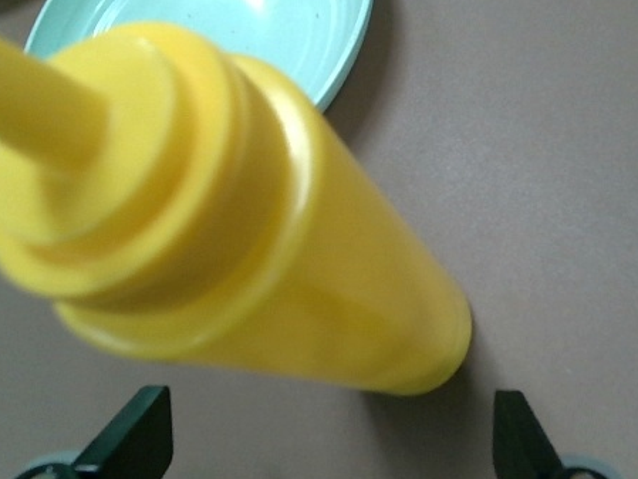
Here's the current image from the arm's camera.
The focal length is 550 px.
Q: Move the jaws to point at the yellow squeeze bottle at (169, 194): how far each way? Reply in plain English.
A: The horizontal and vertical correction to target the yellow squeeze bottle at (169, 194) is 1.2 cm left and 7.2 cm up.
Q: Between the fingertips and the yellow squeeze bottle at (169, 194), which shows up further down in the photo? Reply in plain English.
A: The fingertips are further down in the photo.
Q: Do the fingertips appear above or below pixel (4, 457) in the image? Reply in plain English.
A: The fingertips appear above pixel (4, 457) in the image.
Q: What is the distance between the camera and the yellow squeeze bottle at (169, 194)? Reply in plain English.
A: In camera coordinates, the yellow squeeze bottle at (169, 194) has a depth of 6.0 cm.
